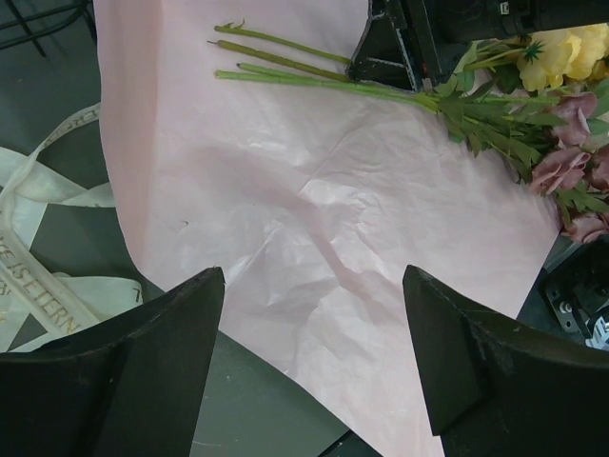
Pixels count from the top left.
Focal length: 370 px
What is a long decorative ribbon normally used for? It is normally used for tying or decorating gifts, bouquets and similar items.
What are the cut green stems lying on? A sheet of pink paper
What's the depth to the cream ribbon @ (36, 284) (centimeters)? 23.3 cm.
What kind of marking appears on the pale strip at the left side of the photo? Printed lettering
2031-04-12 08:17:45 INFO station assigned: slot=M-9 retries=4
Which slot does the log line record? The log line records slot M-9.
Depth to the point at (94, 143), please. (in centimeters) 26.6 cm.
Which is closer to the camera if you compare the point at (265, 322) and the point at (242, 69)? The point at (265, 322).
